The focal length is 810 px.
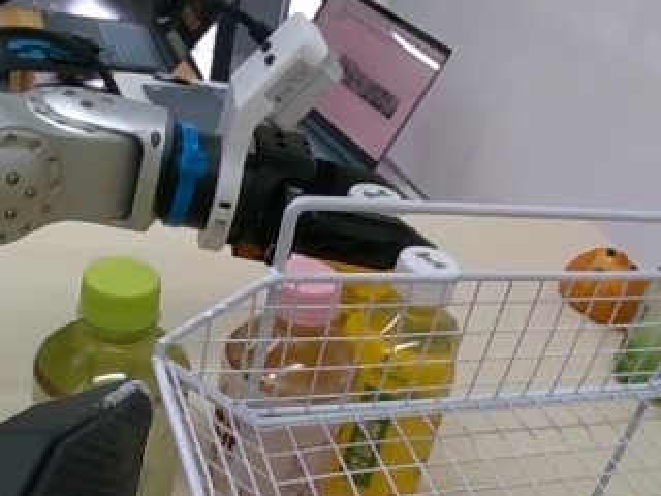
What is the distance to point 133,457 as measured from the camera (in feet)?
0.306

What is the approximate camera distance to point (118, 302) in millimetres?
296

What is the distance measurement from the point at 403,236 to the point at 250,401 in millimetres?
163

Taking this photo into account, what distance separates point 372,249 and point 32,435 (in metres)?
0.325

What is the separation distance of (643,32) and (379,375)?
2.428 feet

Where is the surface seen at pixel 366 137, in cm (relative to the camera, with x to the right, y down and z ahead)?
(5.1, -15.2, 115.2)

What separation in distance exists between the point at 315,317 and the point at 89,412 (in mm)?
253

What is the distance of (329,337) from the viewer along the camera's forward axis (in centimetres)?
33.1

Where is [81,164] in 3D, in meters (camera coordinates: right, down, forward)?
(-0.107, -0.035, 0.358)

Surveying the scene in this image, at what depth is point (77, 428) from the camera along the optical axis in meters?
0.078

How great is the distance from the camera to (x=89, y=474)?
79mm

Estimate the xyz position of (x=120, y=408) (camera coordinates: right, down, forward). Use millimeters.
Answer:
(-23, 18, 89)

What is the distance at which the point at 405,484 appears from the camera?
1.324ft

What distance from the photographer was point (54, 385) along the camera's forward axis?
0.304 m

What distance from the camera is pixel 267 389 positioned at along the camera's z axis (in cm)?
33.7

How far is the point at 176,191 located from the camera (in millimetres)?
381
